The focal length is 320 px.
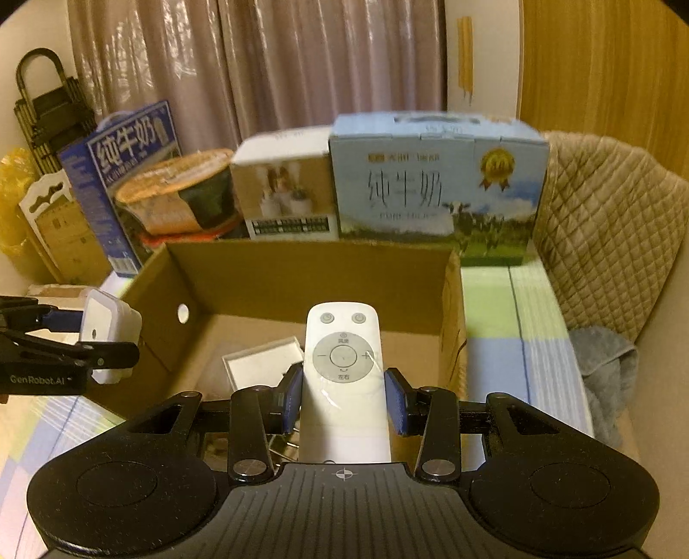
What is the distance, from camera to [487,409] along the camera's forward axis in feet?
0.276

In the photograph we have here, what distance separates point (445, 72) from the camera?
0.972 m

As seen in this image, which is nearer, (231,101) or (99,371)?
(99,371)

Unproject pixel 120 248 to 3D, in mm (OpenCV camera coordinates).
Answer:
(-395, -87, 463)

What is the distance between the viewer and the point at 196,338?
1.326 ft

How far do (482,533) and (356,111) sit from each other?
4.529 ft

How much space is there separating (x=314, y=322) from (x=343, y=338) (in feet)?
0.057

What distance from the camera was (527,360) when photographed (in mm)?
331

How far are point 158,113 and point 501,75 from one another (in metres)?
0.646

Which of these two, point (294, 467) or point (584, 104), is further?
point (584, 104)

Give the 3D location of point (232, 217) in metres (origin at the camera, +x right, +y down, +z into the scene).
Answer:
(-0.167, -0.120, 0.449)

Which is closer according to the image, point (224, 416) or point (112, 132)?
point (224, 416)

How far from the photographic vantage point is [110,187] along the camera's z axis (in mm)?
393

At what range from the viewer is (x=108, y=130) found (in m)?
0.357

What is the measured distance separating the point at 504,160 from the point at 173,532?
1.373 ft

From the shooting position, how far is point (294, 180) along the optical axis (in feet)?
1.251

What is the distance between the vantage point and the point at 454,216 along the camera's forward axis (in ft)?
1.292

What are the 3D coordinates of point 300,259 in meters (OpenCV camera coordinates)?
(-0.046, -0.039, 0.327)

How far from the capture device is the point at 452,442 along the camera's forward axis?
0.218 feet

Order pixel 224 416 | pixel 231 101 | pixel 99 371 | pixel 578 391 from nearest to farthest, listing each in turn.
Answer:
pixel 224 416
pixel 99 371
pixel 578 391
pixel 231 101

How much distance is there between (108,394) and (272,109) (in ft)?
4.235

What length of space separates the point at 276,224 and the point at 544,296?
1.290 feet

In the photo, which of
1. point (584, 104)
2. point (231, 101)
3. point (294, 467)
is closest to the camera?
point (294, 467)
